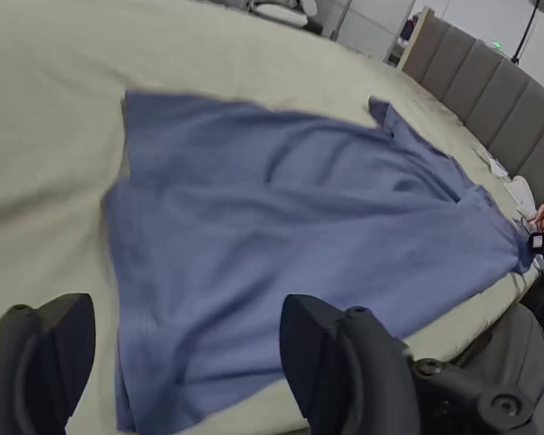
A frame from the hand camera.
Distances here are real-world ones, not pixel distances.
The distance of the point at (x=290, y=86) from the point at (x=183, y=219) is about 39.1 cm.
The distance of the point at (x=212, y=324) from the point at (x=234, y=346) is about 2.0 cm.
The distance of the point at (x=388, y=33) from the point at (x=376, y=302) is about 325.8 cm.
